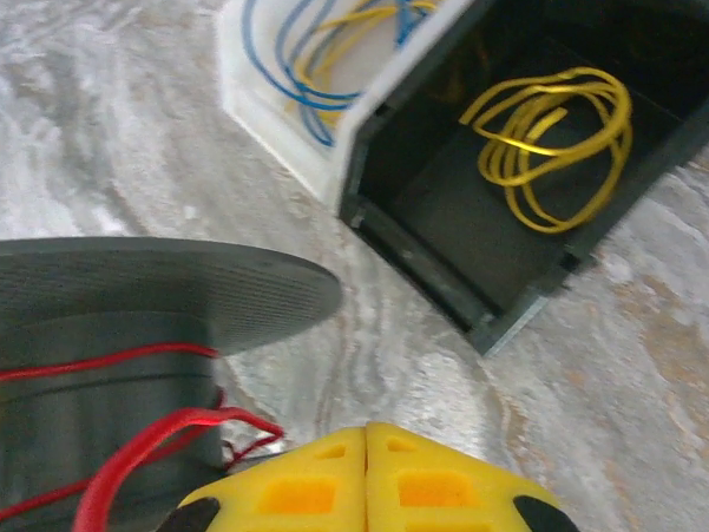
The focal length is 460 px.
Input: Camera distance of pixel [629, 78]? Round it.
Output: Estimated at 25 centimeters.
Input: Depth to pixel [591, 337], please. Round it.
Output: Around 25 centimeters.
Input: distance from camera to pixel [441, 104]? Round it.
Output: 25 centimeters from the camera.
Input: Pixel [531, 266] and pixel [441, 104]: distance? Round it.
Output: Just about 10 centimeters.
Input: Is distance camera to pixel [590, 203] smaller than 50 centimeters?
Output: Yes.
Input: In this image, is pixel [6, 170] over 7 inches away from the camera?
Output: Yes.
